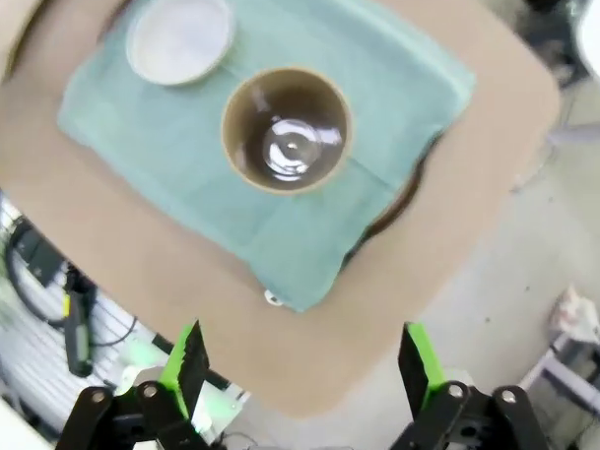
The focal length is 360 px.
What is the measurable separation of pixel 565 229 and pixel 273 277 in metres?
1.530

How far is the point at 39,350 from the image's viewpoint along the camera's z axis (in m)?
0.583

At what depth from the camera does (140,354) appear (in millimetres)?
570

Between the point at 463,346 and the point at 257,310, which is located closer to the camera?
the point at 257,310

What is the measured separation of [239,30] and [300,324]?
1.160ft

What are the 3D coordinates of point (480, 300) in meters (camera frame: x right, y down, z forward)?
(0.758, 0.316, 1.349)

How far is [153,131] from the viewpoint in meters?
0.378

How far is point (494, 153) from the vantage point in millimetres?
390

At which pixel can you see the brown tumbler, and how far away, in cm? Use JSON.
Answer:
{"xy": [286, 130], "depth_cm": 37.1}

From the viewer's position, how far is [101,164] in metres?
0.390

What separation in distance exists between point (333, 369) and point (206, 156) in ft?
0.998

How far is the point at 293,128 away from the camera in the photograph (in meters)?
0.370

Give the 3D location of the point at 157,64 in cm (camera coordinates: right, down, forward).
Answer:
(-15.5, -17.5, 34.0)

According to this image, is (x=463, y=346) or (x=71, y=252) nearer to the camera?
(x=71, y=252)

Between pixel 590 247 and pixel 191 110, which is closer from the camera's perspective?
pixel 191 110

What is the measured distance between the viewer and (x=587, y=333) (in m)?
1.250

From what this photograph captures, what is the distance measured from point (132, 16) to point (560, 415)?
237.6 cm

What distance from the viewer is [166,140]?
0.380m
